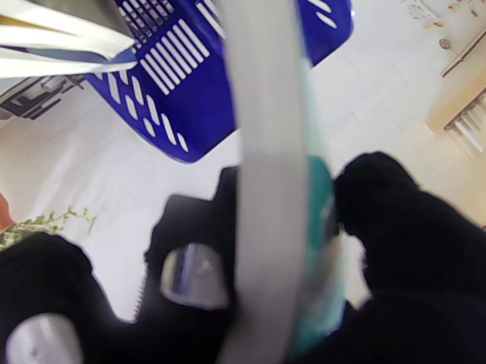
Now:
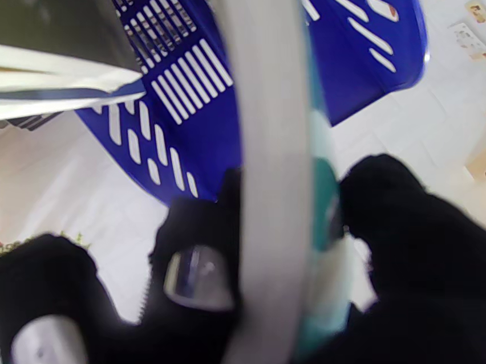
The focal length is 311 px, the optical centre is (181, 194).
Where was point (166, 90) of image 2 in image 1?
[153, 66]
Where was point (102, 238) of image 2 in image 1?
[106, 210]
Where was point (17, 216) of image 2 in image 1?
[27, 196]
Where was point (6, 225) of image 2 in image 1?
[18, 205]
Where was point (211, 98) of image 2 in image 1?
[193, 69]
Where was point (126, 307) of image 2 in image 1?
[133, 272]
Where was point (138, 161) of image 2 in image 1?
[136, 118]
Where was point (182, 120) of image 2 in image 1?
[169, 90]
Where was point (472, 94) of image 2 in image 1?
[426, 59]
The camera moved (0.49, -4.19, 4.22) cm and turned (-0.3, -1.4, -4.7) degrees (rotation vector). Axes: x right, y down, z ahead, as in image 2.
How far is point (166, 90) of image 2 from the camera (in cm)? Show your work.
In image 1: (153, 66)
Lens distortion: small
With the camera's turn undone = (153, 66) rotated by (0.3, 1.4, 4.7) degrees = (171, 63)
Parallax in y = 63 - 90 = -27 px
Pixels from centre = 63 - 194 = -131 px
Depth = (focal length * move down - pixels from centre * move ahead) / parallax = (311 * (-4.19) - (-131) * 4.22) / (-27) = (-1303.09 - (-552.82)) / (-27) = -750.27 / (-27) = 27.8 cm
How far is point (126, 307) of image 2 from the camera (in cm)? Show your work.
In image 1: (133, 272)
Lens distortion: small
With the camera's turn undone = (133, 272) rotated by (0.3, 1.4, 4.7) degrees = (135, 266)
Parallax in y = 266 - 307 = -41 px
Pixels from centre = 266 - 194 = 72 px
Depth = (focal length * move down - pixels from centre * move ahead) / parallax = (311 * (-4.19) - 72 * 4.22) / (-41) = (-1303.09 - 303.84) / (-41) = -1606.93 / (-41) = 39.2 cm
